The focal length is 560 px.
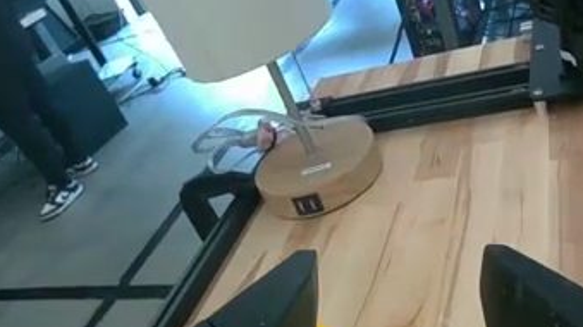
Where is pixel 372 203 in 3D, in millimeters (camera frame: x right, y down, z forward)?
(82, 40, 552)

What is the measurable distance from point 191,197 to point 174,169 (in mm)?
2405

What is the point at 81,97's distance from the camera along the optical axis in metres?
3.666

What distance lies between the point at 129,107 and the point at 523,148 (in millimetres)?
4041

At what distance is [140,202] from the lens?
2872 millimetres

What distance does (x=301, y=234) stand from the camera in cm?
55.7

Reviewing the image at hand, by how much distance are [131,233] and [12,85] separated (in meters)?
1.046

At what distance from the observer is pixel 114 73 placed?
14.969 feet

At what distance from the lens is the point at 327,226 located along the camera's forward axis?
55.3cm

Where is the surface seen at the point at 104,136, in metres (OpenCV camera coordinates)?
(-1.198, -0.171, 3.767)

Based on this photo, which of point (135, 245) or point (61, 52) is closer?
point (135, 245)

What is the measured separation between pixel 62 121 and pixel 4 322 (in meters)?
1.402

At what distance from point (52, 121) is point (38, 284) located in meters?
1.216

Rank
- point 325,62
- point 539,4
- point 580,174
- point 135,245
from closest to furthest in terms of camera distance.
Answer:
point 580,174
point 539,4
point 135,245
point 325,62

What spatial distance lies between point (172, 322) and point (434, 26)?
7.107 feet

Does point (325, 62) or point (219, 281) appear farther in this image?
point (325, 62)

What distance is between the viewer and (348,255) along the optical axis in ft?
1.646

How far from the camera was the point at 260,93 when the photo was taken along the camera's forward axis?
11.210ft

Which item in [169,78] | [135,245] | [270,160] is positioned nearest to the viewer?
[270,160]

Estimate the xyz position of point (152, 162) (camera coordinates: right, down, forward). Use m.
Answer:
(-0.765, -0.003, 3.220)

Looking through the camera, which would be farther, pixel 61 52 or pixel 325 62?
pixel 61 52

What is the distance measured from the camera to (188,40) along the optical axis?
0.493m

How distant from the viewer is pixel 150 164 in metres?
3.232
